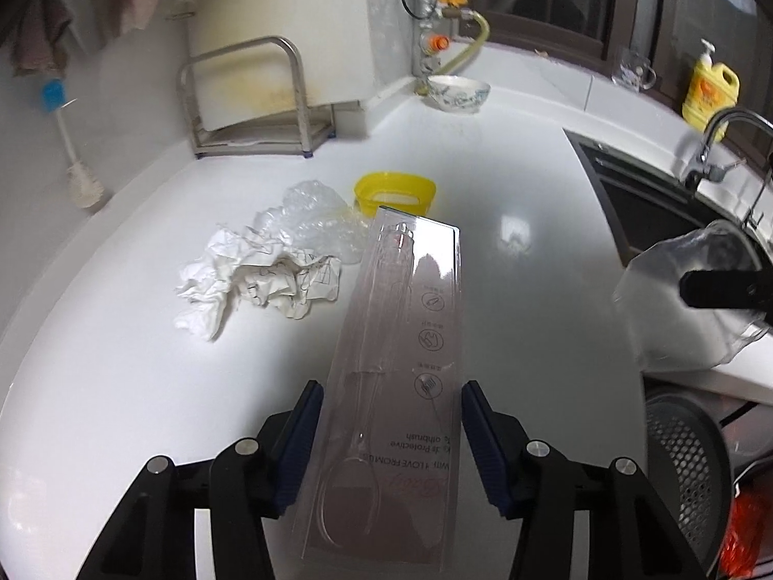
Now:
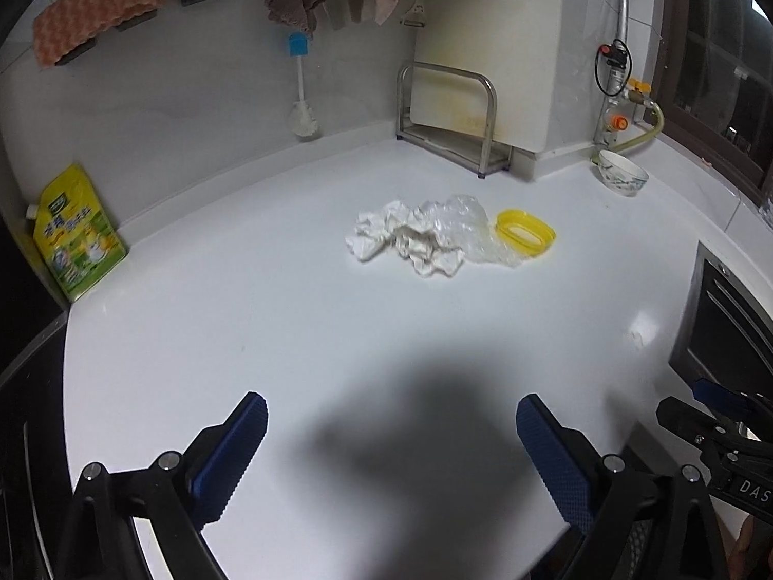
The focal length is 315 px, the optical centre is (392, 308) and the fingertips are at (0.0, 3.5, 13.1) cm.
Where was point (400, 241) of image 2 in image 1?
[246, 288]
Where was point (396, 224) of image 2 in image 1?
[230, 266]
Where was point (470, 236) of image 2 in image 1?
[334, 233]
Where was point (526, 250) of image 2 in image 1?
[407, 215]
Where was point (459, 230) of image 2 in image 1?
[317, 232]
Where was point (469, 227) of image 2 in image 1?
[328, 221]
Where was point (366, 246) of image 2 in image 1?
[207, 318]
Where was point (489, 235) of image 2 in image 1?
[355, 219]
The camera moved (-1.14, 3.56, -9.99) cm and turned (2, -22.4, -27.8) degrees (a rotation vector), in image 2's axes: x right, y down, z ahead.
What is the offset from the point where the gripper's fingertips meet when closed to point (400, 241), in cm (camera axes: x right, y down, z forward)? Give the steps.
In image 1: (246, 288)
Lens distortion: too large to triangulate
Estimated depth ≈ 31.0 cm
Right of the camera = (x − centre x) × depth / focal length = (400 − 392) × 31.0 / 315 = 0.8 cm
Down from the camera = (y − centre y) × depth / focal length = (241 − 308) × 31.0 / 315 = -6.6 cm
Offset = (right, down, depth) − fingertips = (0.8, -6.6, 31.0) − (0.0, 3.5, 13.1) = (0.8, -10.1, 17.9) cm
Between the fingers? no
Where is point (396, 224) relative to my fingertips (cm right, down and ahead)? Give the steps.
In image 1: (230, 266)
Lens distortion: too large to triangulate
Estimated depth ≈ 29.7 cm
Right of the camera ≈ 0.3 cm
Down from the camera ≈ -8.1 cm
Offset = (right, down, depth) − fingertips = (0.3, -8.1, 29.7) − (0.0, 3.5, 13.1) = (0.3, -11.6, 16.6) cm
Between the fingers? no
